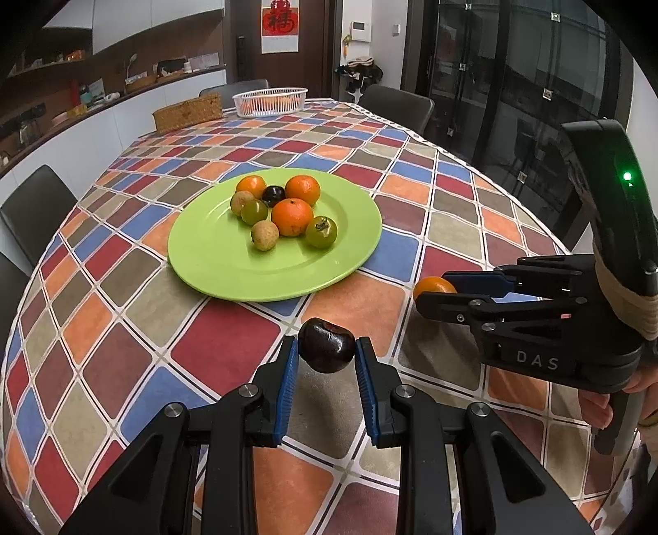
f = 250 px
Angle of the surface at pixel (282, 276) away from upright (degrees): 70
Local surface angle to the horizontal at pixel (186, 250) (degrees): 16
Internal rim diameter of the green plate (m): 0.19
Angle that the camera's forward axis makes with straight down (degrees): 44
